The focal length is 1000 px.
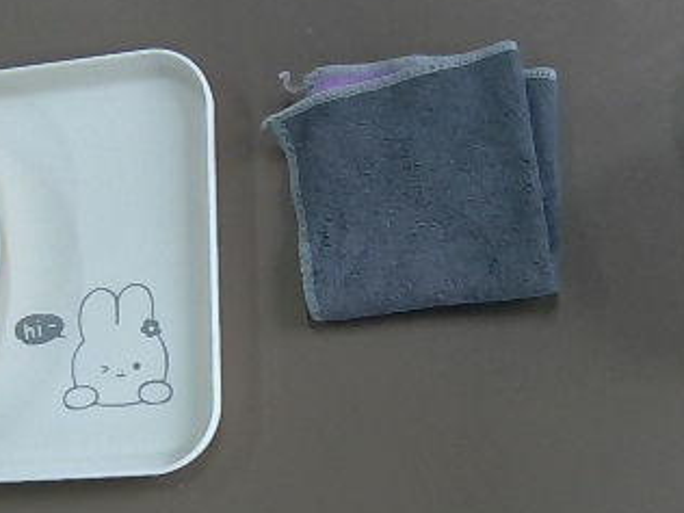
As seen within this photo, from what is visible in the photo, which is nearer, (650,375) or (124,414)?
(650,375)

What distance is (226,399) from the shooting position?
502 millimetres

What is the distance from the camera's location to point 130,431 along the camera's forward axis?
0.509 metres

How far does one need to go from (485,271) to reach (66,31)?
0.275 metres

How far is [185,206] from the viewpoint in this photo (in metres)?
0.529

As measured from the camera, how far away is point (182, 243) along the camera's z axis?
52.4 cm

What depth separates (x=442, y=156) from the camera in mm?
491

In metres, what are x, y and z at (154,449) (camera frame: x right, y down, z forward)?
(-0.094, 0.097, 0.503)

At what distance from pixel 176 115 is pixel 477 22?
0.537 ft

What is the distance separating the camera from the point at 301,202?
50.7cm

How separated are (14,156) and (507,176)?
0.270 meters

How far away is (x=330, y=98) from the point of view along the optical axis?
0.508m

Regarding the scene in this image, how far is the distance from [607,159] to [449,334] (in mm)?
112

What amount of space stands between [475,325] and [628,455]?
94 mm

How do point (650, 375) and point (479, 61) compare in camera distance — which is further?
point (479, 61)

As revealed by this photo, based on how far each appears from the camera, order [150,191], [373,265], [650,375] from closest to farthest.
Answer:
[650,375], [373,265], [150,191]

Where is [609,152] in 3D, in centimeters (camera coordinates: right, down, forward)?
(12.8, -5.0, 47.7)

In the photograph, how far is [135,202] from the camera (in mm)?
537

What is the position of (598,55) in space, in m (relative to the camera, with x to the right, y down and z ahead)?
(0.124, -0.097, 0.489)

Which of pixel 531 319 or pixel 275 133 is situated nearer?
pixel 531 319

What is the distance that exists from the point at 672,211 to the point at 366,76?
0.535ft

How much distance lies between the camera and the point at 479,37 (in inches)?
19.99

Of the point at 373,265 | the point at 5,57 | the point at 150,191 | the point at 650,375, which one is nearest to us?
the point at 650,375
